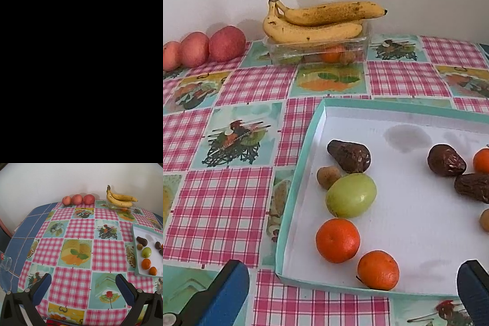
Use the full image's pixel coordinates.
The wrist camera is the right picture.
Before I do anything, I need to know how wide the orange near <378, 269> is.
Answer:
3.5 cm.
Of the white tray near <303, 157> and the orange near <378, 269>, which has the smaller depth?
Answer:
The orange.
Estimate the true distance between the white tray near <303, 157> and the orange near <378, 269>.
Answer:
14.5 cm.
